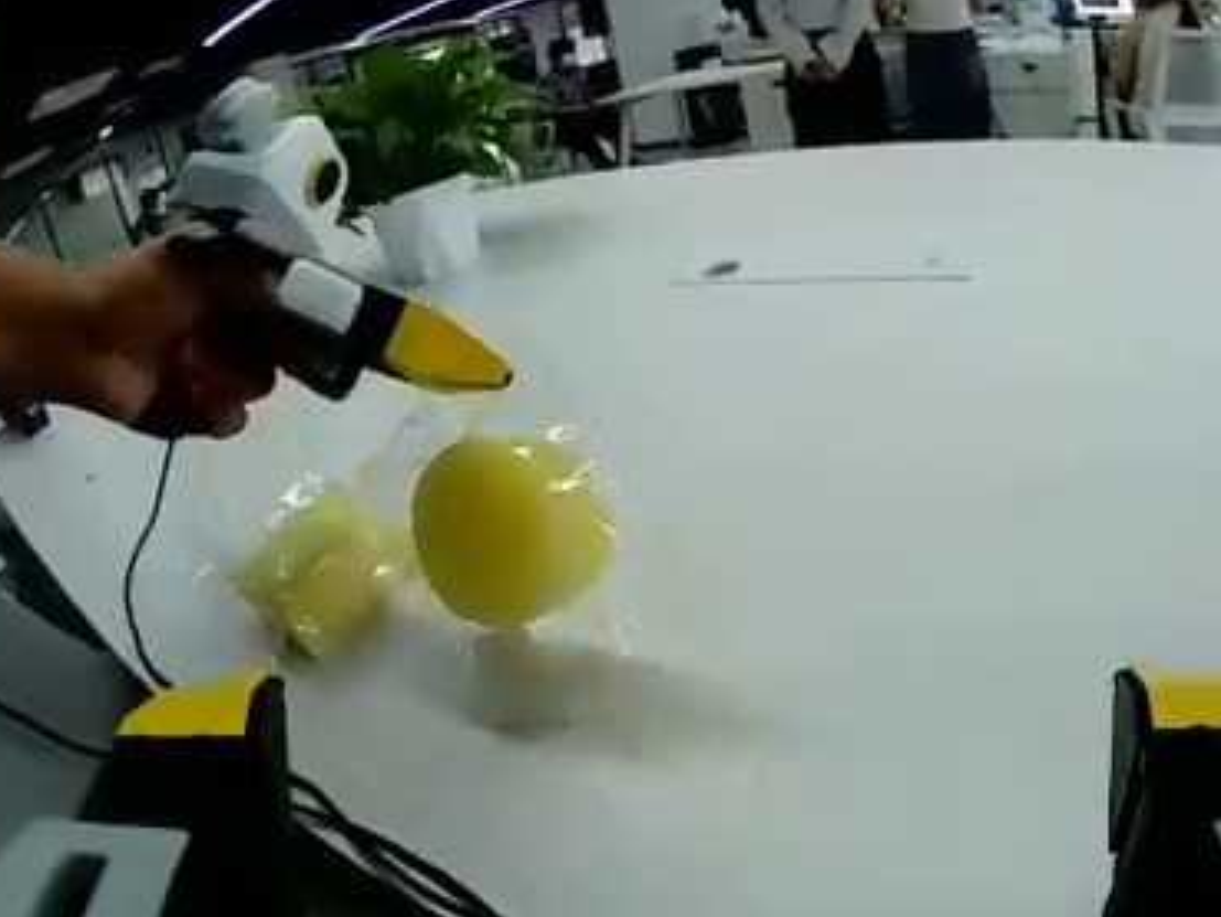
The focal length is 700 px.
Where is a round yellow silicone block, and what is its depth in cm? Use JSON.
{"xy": [511, 528], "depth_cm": 25.3}
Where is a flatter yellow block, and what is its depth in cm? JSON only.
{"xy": [316, 571], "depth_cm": 32.8}
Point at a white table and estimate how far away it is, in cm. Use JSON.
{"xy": [1027, 491], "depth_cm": 33.3}
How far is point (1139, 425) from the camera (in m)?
0.35
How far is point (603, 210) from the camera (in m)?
1.03
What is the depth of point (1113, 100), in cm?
232.0
